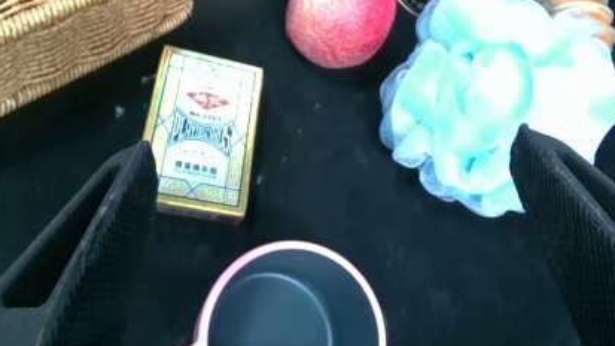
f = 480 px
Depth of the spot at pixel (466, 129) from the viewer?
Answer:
26.8cm.
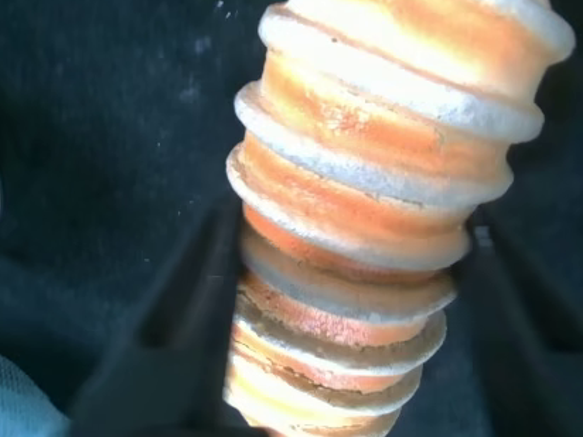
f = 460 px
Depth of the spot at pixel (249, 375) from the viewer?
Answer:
12.4cm.
